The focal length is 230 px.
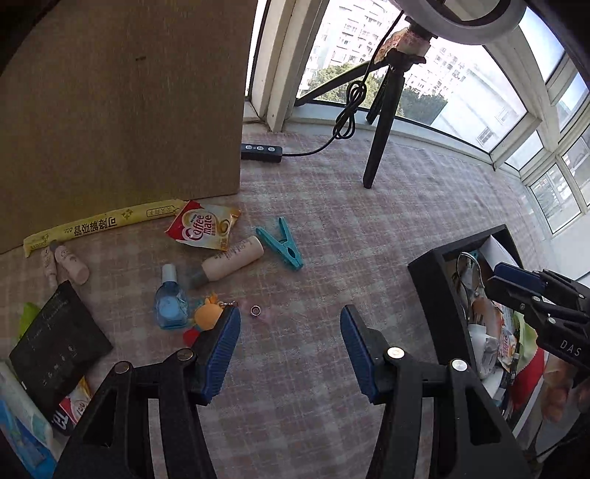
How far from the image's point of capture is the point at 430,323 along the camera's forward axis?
216 mm

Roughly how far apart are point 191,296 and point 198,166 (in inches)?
4.58

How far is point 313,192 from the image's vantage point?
256 mm

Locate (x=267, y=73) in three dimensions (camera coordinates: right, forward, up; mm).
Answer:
(-30, 218, 220)

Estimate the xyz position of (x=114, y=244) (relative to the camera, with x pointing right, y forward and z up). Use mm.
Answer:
(-176, 174, 6)

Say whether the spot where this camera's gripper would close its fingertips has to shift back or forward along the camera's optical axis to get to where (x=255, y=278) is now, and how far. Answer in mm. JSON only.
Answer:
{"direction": "forward", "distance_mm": 68}

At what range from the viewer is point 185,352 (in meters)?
0.07

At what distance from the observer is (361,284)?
221mm

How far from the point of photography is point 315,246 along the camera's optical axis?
0.23 metres

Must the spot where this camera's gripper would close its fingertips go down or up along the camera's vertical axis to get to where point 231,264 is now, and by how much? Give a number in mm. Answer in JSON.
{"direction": "up", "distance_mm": 23}

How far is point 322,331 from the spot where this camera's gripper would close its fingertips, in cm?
7.7

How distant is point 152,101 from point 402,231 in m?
0.30

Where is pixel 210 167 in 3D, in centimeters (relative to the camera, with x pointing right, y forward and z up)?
(-7.6, 19.1, 7.7)

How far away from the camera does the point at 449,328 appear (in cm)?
18.9

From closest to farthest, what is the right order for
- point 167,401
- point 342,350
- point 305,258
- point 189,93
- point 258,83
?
point 167,401, point 189,93, point 342,350, point 305,258, point 258,83

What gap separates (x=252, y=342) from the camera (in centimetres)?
17.4

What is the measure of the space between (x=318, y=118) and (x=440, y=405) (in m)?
0.37

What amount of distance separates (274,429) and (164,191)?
23.7cm

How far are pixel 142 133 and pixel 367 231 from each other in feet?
0.82

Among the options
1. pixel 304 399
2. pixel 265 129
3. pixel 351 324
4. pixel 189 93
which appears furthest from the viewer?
pixel 265 129

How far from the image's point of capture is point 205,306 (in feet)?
0.53

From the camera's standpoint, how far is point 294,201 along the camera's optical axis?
0.24 m

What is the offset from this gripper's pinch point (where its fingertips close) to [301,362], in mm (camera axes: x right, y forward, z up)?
(8, 45, -60)

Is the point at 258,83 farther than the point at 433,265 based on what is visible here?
Yes

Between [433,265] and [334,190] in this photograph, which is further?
[334,190]

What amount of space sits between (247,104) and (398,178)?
0.25 m

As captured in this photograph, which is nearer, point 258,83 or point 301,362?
point 301,362
